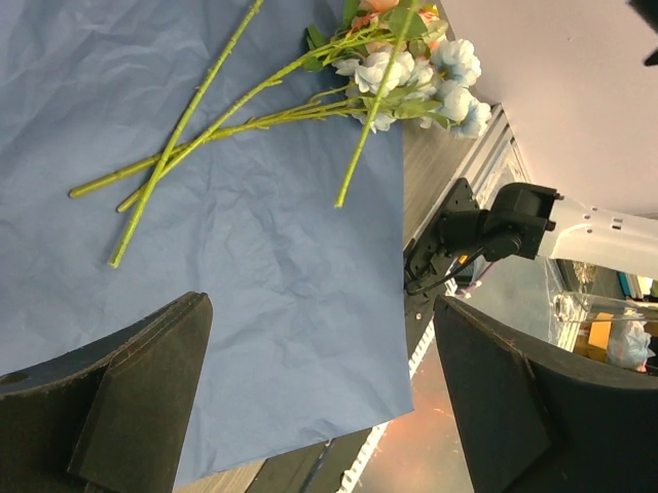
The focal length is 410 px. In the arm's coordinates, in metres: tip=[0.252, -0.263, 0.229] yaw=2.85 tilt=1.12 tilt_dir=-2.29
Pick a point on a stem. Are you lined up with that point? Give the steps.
Stem: pixel (373, 113)
Going straight down, the gripper lands at: (143, 289)
Offset right in the picture ~ 0.192 m
Offset up in the picture ~ 0.172 m
Picture right, in the arm's axes = (cos(yaw), sin(yaw)) = (cos(2.85), sin(2.85)) = (-0.958, 0.287)
Picture up, in the arm's axes = (-sin(yaw), cos(yaw)) = (-0.287, -0.958)
Move = offset right * picture right + offset up * picture up = 0.192 * (-0.958, 0.287) + 0.172 * (-0.287, -0.958) = (-0.233, -0.110) m
Target = tip + move = (0.252, -0.263) + (-0.233, -0.110) = (0.019, -0.373) m
Length of the move = sqrt((-0.233)**2 + (-0.110)**2) = 0.258 m
Lined up (within 0.02 m)? 0.258 >= 0.02, so no
